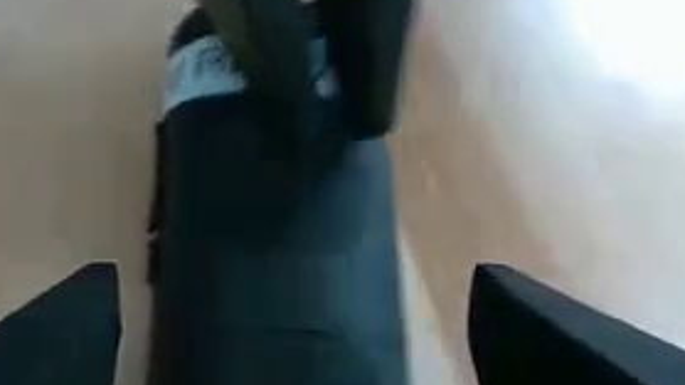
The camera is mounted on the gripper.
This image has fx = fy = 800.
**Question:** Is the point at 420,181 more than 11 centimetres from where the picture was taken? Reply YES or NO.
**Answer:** YES

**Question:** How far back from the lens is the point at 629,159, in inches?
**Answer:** The point at 629,159 sits about 7.2 inches away.

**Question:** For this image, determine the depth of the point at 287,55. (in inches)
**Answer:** 4.9 inches or so.

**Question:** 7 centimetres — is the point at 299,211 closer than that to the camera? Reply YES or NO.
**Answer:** NO

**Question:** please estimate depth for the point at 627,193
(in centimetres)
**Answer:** 17.9 centimetres or so.

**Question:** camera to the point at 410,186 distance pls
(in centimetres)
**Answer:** Somewhere near 16.7 centimetres.

